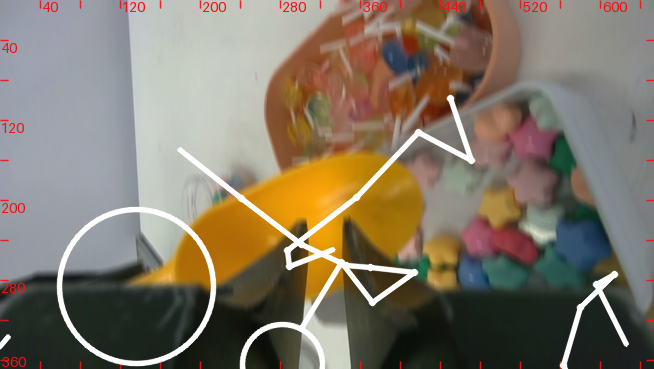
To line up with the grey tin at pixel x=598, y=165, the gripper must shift right.
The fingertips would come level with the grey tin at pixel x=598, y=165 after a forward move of 0.5 centimeters.
